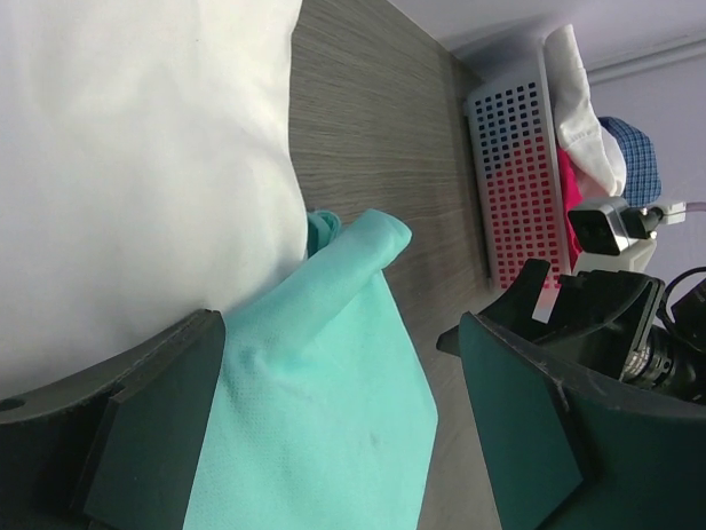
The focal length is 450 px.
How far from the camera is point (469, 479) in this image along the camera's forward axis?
469mm

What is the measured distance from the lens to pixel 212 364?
0.446 feet

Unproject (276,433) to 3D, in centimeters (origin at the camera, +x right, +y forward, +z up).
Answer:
(-2.9, 17.1, -6.4)

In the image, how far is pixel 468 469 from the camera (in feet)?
1.53

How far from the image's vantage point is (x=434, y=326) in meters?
0.42

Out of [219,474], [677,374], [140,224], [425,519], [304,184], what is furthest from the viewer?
[425,519]

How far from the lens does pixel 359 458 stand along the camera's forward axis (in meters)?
0.22

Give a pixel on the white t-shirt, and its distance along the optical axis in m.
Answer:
(131,135), 0.123 m

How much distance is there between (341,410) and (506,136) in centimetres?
44.2

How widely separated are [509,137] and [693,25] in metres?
0.34

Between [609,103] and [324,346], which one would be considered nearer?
[324,346]

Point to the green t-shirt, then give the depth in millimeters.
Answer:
[326,421], 204 millimeters

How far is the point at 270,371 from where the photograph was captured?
0.17 m

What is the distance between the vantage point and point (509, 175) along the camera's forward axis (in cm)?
55.3

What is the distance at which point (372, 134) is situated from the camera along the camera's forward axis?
1.145 feet

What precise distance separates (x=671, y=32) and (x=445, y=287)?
51.8cm

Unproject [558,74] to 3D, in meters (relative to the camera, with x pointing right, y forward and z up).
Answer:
(0.227, 0.491, 0.209)

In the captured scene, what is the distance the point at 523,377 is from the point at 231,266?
9.9 centimetres

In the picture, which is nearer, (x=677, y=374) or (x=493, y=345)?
(x=493, y=345)
